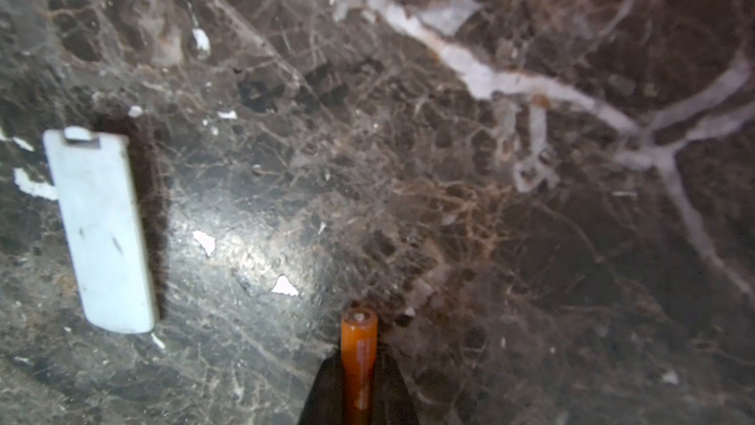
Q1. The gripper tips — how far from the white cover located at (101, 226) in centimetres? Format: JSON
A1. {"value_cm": 8.5}

